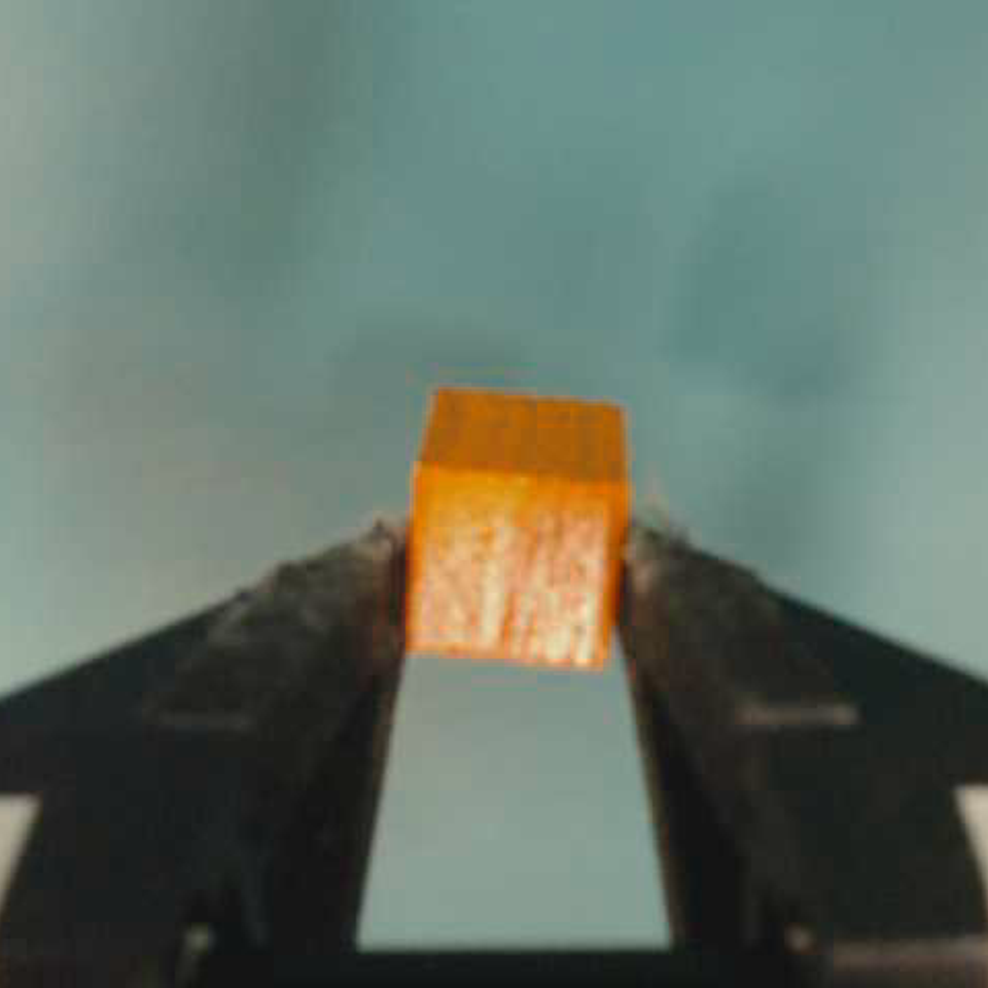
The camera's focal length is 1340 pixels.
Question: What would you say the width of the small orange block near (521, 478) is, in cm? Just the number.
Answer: 2.3

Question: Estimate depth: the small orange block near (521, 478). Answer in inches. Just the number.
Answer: 5.5

